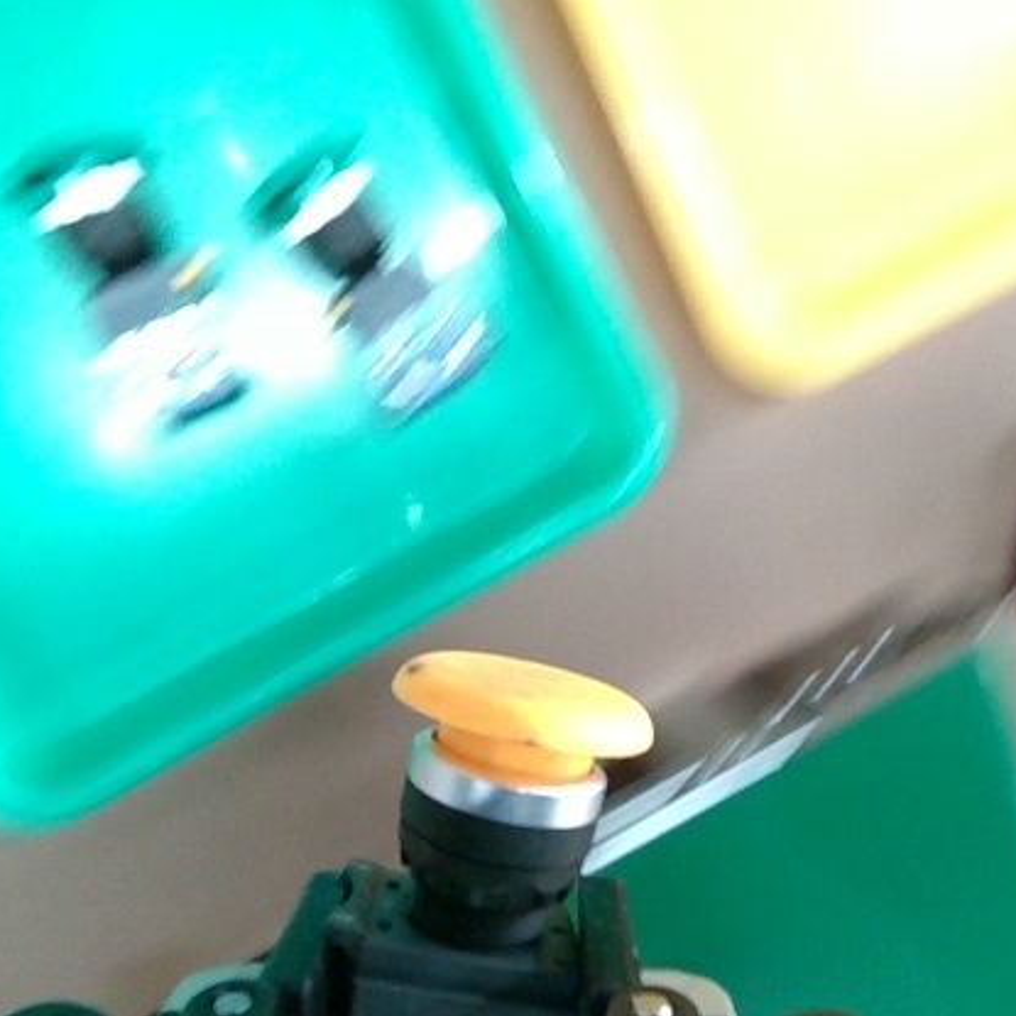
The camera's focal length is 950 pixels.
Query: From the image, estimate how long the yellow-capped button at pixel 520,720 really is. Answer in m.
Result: Probably 0.04 metres.
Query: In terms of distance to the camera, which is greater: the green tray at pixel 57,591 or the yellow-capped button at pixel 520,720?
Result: the green tray
